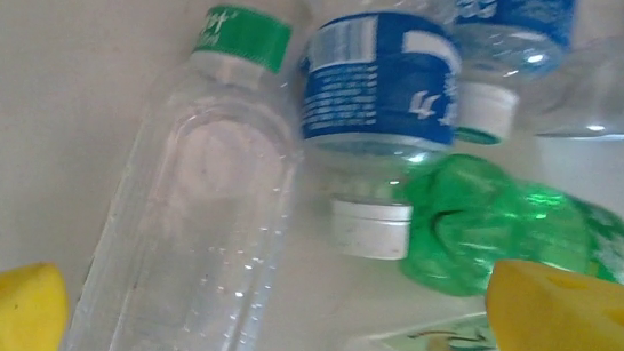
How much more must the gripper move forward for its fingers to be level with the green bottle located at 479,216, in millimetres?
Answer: Approximately 75 mm.
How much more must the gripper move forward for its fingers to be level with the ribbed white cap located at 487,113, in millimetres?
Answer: Approximately 107 mm.
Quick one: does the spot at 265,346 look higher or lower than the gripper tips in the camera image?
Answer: Lower.
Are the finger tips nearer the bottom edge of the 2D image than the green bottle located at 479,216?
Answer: Yes.
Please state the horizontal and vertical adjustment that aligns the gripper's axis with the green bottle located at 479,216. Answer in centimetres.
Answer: 8 cm right, then 4 cm down.
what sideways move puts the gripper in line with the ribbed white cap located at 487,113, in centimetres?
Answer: 9 cm right.
